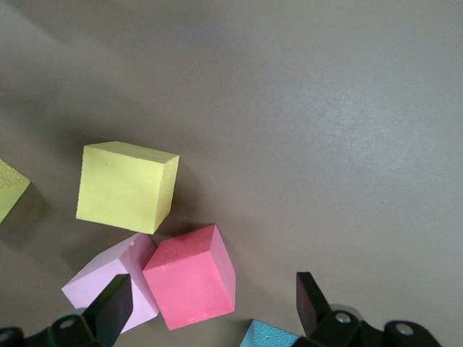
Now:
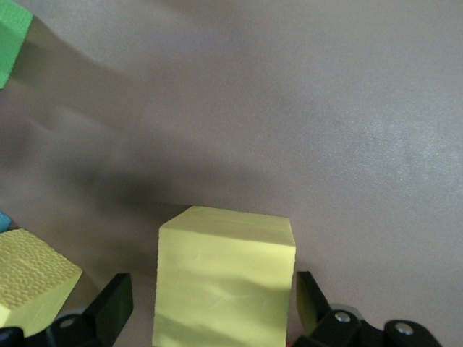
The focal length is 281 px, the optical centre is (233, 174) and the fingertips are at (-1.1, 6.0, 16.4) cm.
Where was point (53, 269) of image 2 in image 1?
[7, 176]
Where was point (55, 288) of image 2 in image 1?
[9, 188]
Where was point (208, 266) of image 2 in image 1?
[113, 172]
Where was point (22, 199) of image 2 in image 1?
out of view
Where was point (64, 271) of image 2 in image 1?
[16, 179]
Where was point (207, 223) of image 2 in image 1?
[117, 148]
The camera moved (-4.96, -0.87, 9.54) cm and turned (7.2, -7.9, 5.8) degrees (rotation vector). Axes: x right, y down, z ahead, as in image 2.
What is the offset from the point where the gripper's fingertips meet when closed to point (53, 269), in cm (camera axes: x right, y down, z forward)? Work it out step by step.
Same point in image 1: (7, 176)
Lens distortion: small
Corrected for the turn = (7, 176) rotated by (-7.2, 7.9, -5.8) degrees = (65, 229)
Parallax in y = 229 − 269 = -40 px
Pixels from centre = 229 − 174 = 55 px
Depth = (focal length × move down − pixels from centre × move ahead) / parallax = (281 × (-0.87) − 55 × 9.54) / (-40) = (-244.47 − 524.7) / (-40) = -769.17 / (-40) = 19.2 cm
Right of the camera = (x − centre x) × depth / focal length = (53 − 233) × 19.2 / 281 = -12.3 cm
Down from the camera = (y − centre y) × depth / focal length = (269 − 174) × 19.2 / 281 = 6.5 cm
From the fingertips = (right, down, depth) − fingertips = (-12.3, 6.5, 19.2) − (-1.1, 6.0, 16.4) = (-11.2, 0.5, 2.8) cm
Between the fingers? no
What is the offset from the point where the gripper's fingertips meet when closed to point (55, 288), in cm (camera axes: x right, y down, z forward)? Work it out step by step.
Same point in image 1: (9, 188)
Lens distortion: small
Corrected for the turn = (9, 188) rotated by (-7.2, 7.9, -5.8) degrees = (67, 240)
Parallax in y = 240 − 288 = -48 px
Pixels from centre = 240 − 174 = 66 px
Depth = (focal length × move down − pixels from centre × move ahead) / parallax = (281 × (-0.87) − 66 × 9.54) / (-48) = (-244.47 − 629.64) / (-48) = -874.11 / (-48) = 18.2 cm
Right of the camera ≈ -11.7 cm
Down from the camera ≈ 7.5 cm
From the fingertips = (right, down, depth) − fingertips = (-11.7, 7.5, 18.2) − (-1.1, 6.0, 16.4) = (-10.6, 1.5, 1.8) cm
Between the fingers? no
